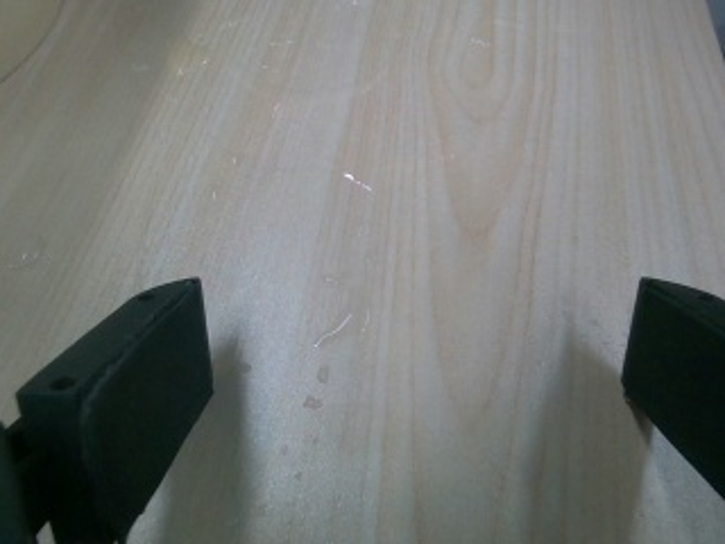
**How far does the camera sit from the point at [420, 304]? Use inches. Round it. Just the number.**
4

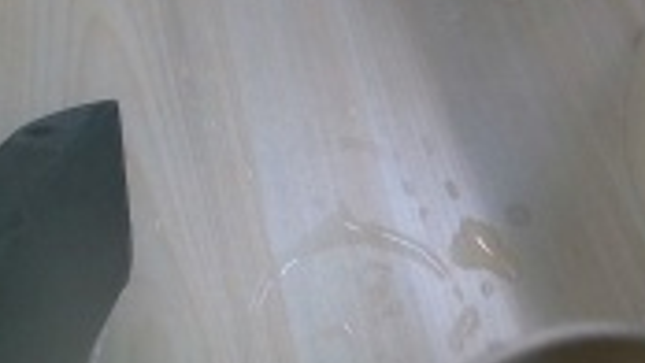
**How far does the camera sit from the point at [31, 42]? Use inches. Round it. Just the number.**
9

